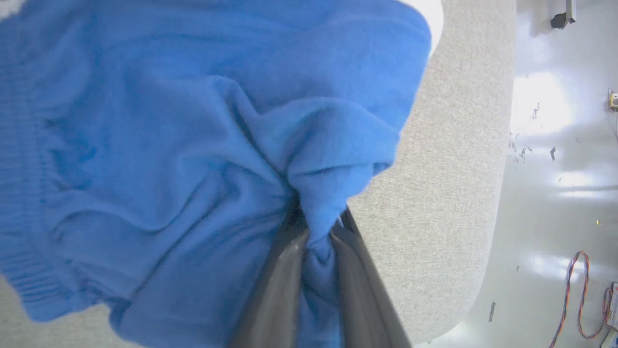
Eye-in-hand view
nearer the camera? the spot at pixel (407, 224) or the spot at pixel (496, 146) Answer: spot at pixel (407, 224)
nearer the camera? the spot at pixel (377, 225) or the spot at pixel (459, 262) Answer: spot at pixel (377, 225)
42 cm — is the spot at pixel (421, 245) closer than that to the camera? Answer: Yes.
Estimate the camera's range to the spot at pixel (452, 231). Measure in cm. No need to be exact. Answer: 20
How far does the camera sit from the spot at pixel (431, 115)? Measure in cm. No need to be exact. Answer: 18
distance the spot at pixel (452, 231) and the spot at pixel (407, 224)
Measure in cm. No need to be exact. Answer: 5
